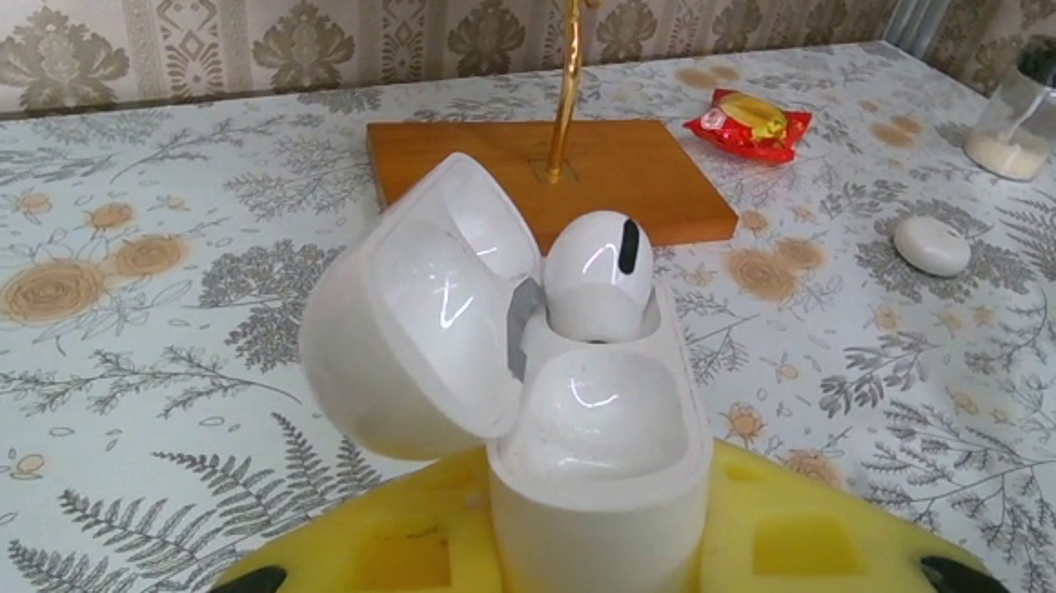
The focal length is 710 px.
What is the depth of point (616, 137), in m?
0.50
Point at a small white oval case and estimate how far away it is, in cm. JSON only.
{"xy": [929, 241], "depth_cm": 46.7}
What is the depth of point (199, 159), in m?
0.41
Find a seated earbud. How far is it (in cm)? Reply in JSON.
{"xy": [601, 266], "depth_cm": 8.9}
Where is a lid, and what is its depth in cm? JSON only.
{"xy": [403, 330], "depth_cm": 5.6}
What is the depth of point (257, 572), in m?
0.06
